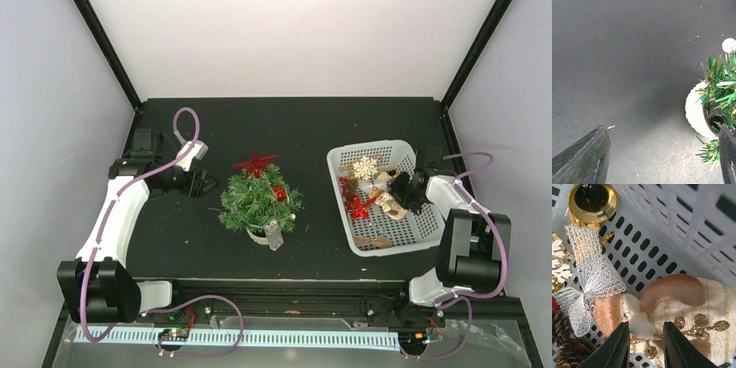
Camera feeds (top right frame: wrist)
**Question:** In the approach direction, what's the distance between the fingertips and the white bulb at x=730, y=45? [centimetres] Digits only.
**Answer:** 11.7

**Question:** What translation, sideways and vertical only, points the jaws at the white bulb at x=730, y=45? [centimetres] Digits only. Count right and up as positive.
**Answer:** [6.6, 1.3]

